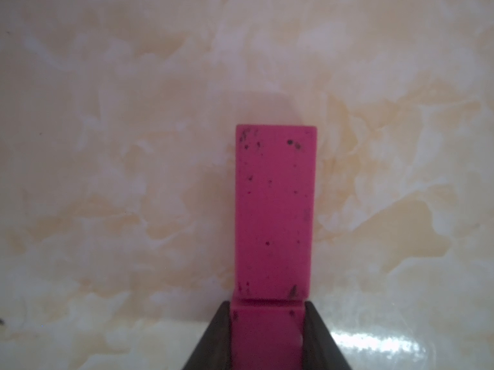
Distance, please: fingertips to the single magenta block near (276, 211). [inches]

1.9 in

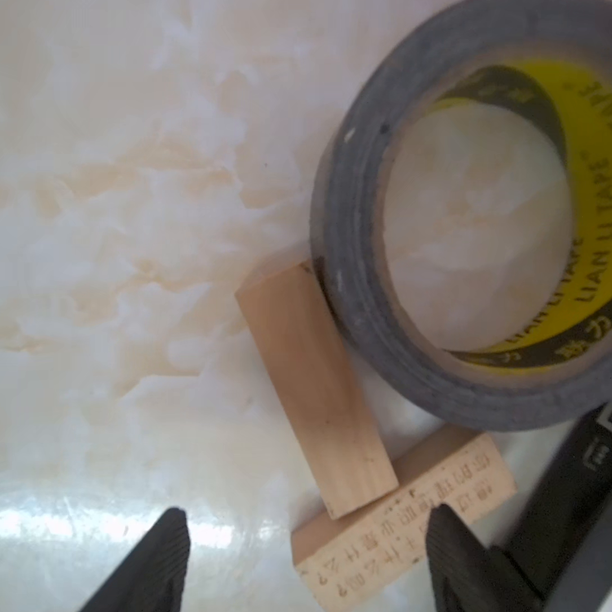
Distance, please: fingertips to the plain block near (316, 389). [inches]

1.4 in

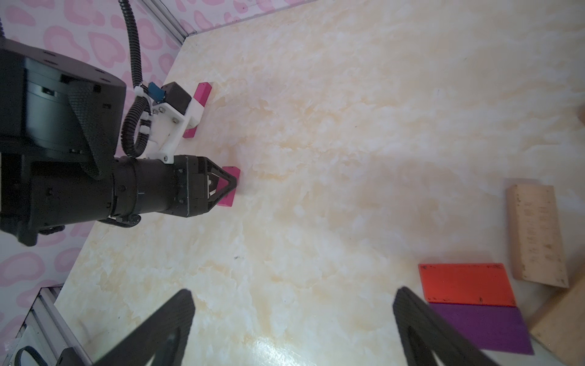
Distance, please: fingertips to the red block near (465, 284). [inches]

6.8 in

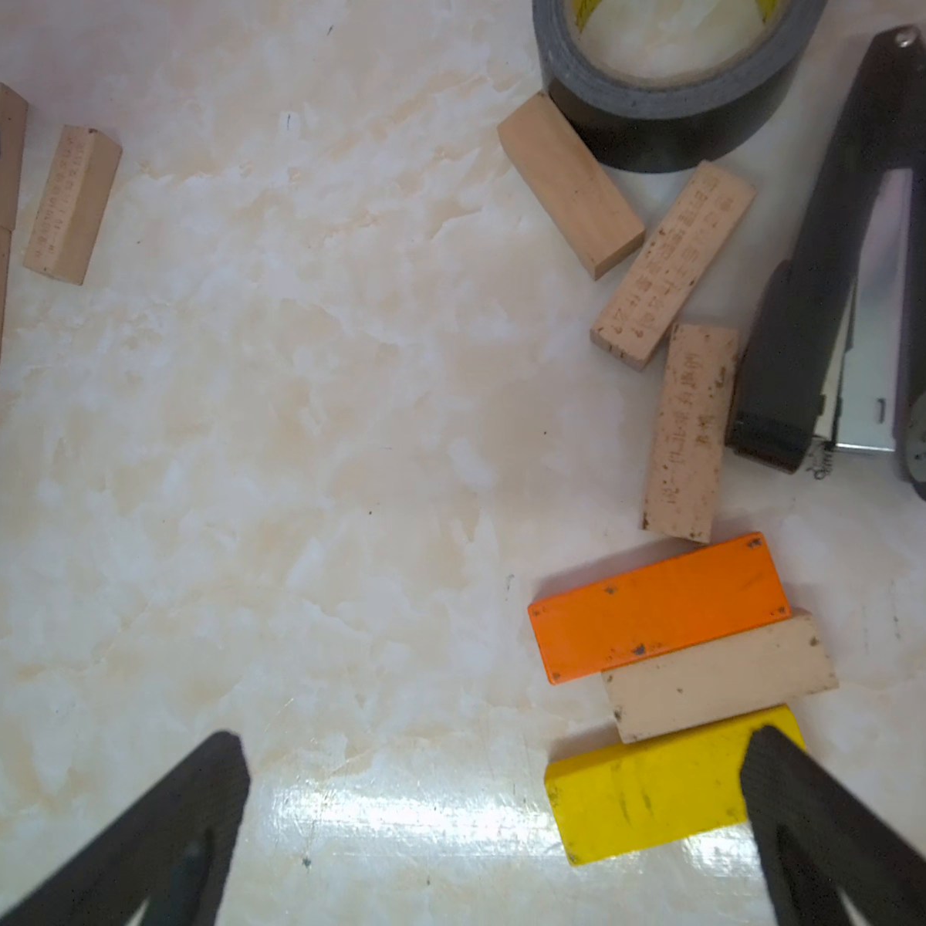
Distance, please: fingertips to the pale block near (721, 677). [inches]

4.8 in

